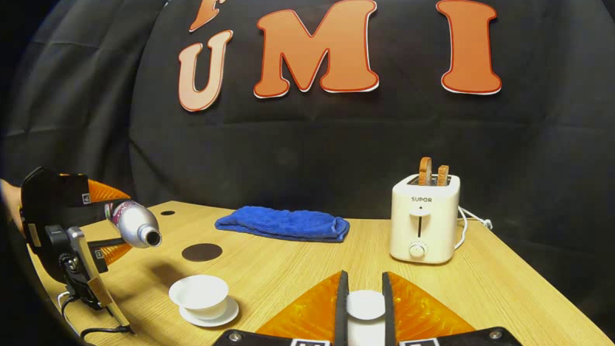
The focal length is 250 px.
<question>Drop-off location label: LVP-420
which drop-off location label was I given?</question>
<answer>LVP-420</answer>
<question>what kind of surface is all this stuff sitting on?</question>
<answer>It's sitting on a light wood-grain table.</answer>
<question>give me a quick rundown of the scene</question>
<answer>A wooden table stands in front of a black fabric backdrop with big orange letters on it. On the table are a white toaster with bread sticking out, a folded blue towel, and a small white cup on a saucer. One gripper with orange fingers is at the bottom holding something white, and another on the left is holding a bottle.</answer>
<question>Tell me how far into the scene the point at pixel 199,291 sits, measured from the camera. Measure in cm. Round it.</question>
<answer>around 27 cm</answer>
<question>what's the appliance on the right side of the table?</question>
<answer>A white toaster</answer>
